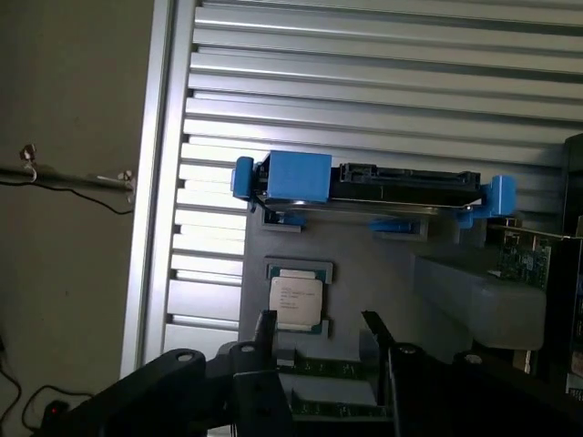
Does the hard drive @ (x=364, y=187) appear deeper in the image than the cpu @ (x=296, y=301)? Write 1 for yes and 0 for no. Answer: 0
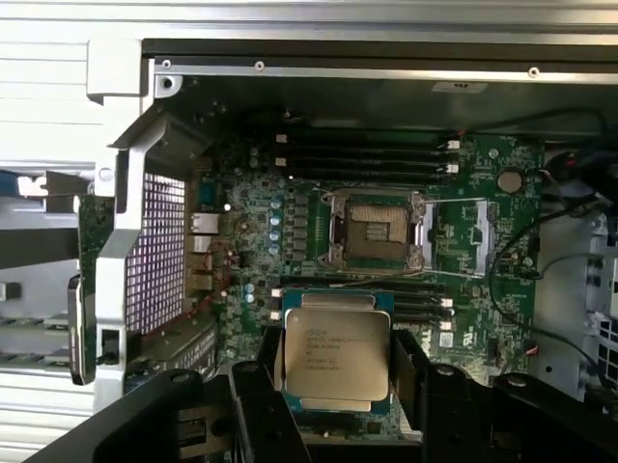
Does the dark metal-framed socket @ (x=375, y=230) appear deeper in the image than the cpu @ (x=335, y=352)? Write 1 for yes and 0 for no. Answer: 1
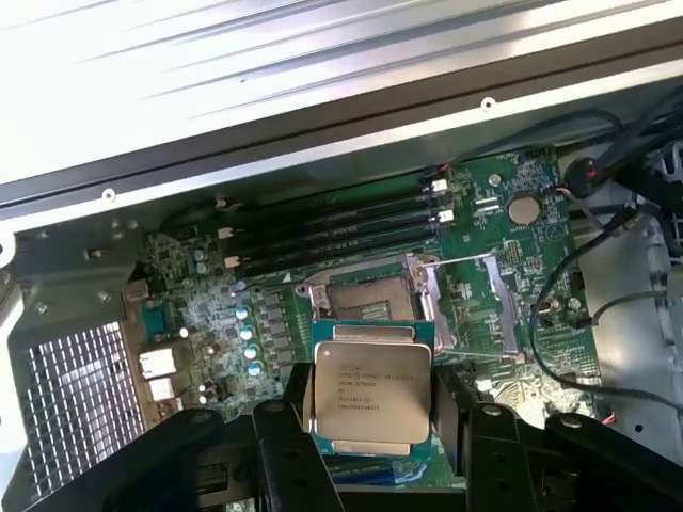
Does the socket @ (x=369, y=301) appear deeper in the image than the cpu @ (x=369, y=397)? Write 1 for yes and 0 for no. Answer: 1
